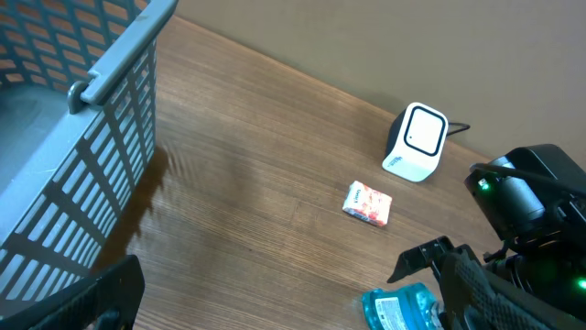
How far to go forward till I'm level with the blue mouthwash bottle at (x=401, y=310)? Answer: about 17.0 cm
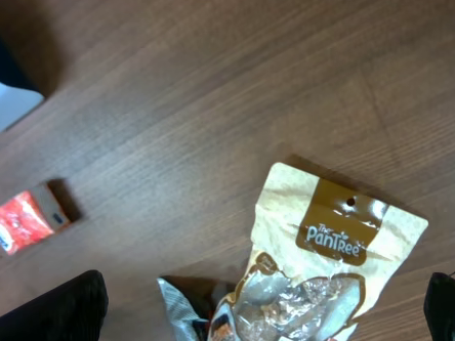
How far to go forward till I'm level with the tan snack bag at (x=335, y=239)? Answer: about 17.2 cm
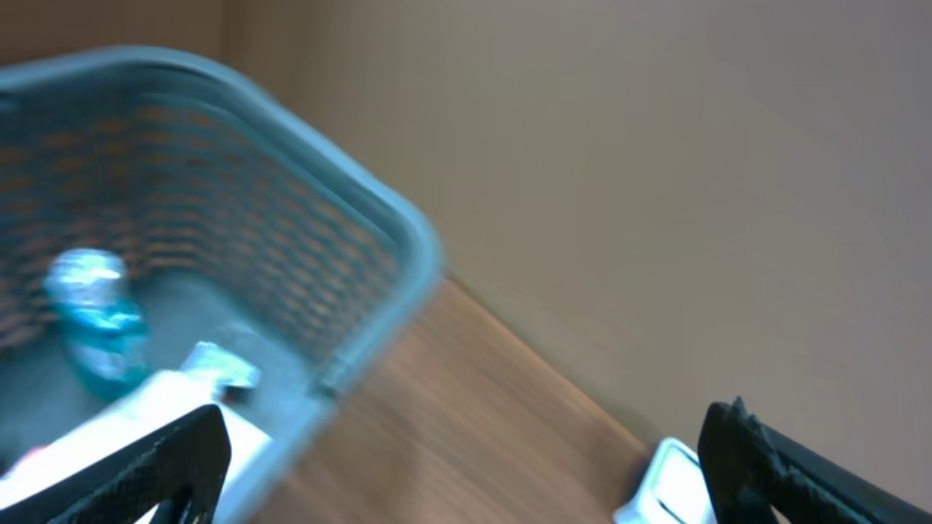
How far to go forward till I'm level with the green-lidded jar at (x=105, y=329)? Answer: about 21.8 cm
